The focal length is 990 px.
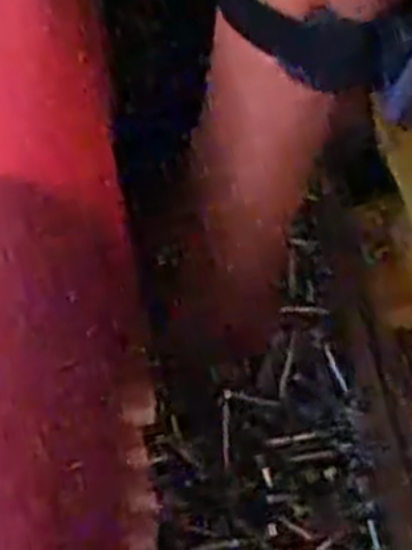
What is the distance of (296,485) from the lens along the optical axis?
0.631m

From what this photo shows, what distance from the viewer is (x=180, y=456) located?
2.066ft

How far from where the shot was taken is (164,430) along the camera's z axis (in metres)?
0.633

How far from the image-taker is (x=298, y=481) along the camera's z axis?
0.631 meters

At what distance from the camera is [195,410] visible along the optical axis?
2.101 ft

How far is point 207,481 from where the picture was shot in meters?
0.627

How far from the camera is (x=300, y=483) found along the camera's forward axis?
2.071 ft
